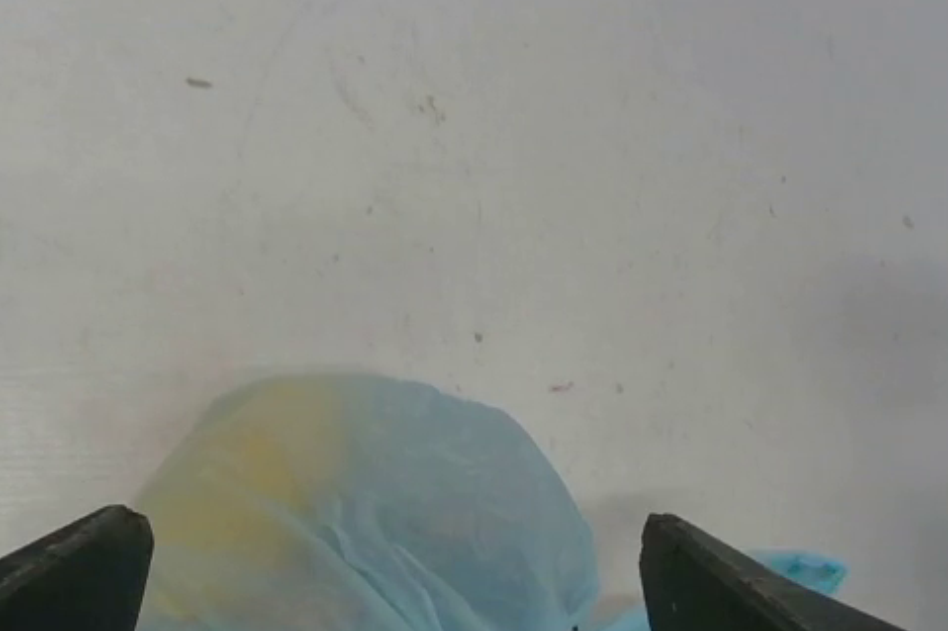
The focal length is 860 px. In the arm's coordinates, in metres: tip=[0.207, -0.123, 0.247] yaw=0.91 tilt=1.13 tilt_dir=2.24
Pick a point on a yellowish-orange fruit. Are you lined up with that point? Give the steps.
Yellowish-orange fruit: at (246, 481)
Going straight down, the gripper lands at: (180, 558)
Offset right in the picture: about 0.021 m
Offset up in the picture: about 0.029 m
Picture right, in the arm's axes = (cos(yaw), sin(yaw)) = (cos(0.91), sin(0.91)) = (0.614, 0.790)
Picture up, in the arm's axes = (-sin(yaw), cos(yaw)) = (-0.790, 0.614)
Move = offset right * picture right + offset up * picture up = 0.021 * (0.614, 0.790) + 0.029 * (-0.790, 0.614) = (-0.010, 0.034) m
New position = tip + move = (0.207, -0.123) + (-0.010, 0.034) = (0.197, -0.089) m
Length of the move = sqrt((-0.010)^2 + 0.034^2) = 0.035 m
Lined up (within 0.02 m)? 0.035 >= 0.02, so no
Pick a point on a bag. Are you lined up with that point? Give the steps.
Bag: at (396, 600)
Going straight down, the gripper lands at: (180, 558)
Offset right in the picture: about 0.065 m
Offset up in the picture: about -0.014 m
Picture right, in the arm's axes = (cos(yaw), sin(yaw)) = (cos(0.91), sin(0.91)) = (0.614, 0.790)
Picture up, in the arm's axes = (-sin(yaw), cos(yaw)) = (-0.790, 0.614)
Move = offset right * picture right + offset up * picture up = 0.065 * (0.614, 0.790) + (-0.014) * (-0.790, 0.614) = (0.051, 0.043) m
New position = tip + move = (0.207, -0.123) + (0.051, 0.043) = (0.258, -0.080) m
Length of the move = sqrt(0.051^2 + 0.043^2) = 0.067 m
Lined up (within 0.02 m)? 0.067 >= 0.02, so no
